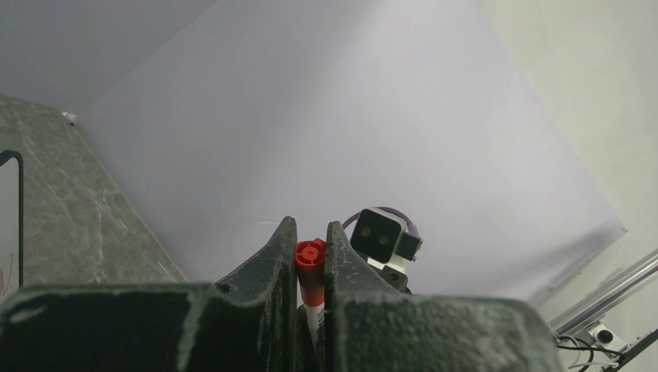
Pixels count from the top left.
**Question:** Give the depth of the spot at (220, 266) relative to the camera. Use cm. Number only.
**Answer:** 76.2

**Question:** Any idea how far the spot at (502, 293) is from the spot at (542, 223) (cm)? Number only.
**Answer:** 17.5

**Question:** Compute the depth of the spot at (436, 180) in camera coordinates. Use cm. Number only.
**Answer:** 74.0

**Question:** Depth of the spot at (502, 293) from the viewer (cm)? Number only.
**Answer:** 73.9

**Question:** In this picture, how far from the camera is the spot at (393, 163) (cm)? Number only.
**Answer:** 74.3

